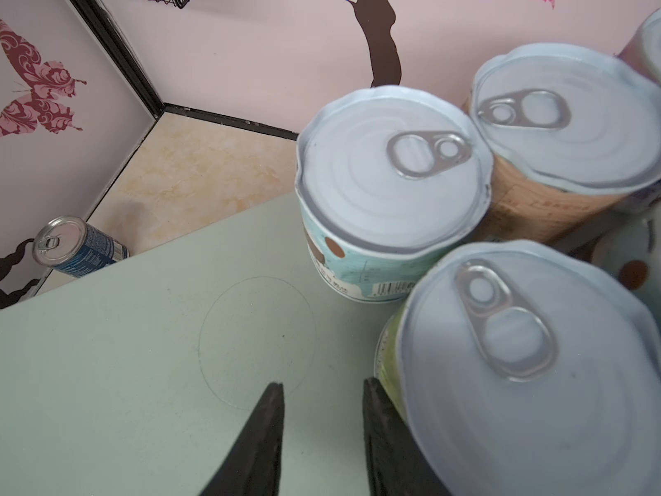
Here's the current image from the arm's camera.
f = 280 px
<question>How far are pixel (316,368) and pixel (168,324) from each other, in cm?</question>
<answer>roughly 8.1 cm</answer>
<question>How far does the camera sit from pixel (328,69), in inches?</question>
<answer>roughly 20.6 in</answer>
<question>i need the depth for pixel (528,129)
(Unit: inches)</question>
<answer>roughly 4.3 in</answer>
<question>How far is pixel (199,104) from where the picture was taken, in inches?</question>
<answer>roughly 27.3 in</answer>
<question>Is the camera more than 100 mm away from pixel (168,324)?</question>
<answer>yep</answer>
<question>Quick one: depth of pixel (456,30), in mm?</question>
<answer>roughly 415 mm</answer>
